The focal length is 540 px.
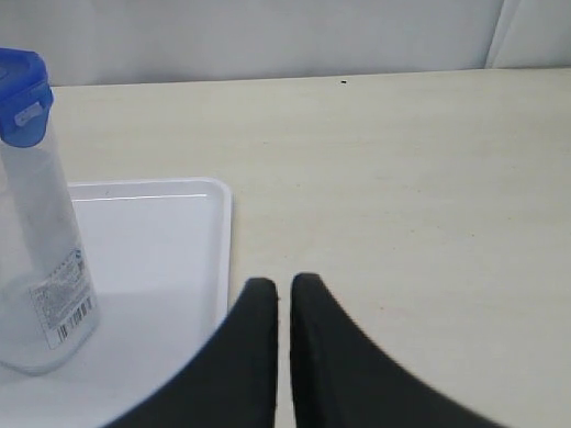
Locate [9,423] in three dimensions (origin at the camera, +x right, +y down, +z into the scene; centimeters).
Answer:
(-15.1, 11.4, 29.9)

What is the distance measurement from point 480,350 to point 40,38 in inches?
23.08

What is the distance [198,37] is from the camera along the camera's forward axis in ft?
2.09

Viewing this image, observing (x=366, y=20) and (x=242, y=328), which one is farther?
(x=366, y=20)

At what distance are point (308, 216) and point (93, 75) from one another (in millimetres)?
386

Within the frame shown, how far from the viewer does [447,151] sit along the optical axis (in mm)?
521

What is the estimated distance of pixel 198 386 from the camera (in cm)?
7.3

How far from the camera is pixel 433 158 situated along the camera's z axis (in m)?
0.51

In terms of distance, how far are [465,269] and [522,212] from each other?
9.0 centimetres

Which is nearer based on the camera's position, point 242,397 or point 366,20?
point 242,397

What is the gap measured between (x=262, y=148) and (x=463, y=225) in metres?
0.20

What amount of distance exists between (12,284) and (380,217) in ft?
0.90

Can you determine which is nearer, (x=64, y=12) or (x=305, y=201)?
(x=305, y=201)

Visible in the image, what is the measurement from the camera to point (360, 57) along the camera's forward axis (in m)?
0.66

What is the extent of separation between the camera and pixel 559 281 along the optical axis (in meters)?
0.38

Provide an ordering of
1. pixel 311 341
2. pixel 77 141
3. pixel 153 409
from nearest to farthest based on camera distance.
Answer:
pixel 153 409, pixel 311 341, pixel 77 141

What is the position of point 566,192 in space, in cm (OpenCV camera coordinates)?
(23.3, -1.8, 46.5)

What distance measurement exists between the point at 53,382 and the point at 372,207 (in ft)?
0.88

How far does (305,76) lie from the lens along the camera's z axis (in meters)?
0.67

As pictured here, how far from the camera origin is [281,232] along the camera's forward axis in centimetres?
42.7

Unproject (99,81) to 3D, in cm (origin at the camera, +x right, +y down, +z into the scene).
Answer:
(-23.6, -16.8, 67.4)

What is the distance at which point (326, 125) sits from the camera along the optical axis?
56.7 centimetres

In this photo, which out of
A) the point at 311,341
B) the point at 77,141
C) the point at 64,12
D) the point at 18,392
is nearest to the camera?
the point at 311,341
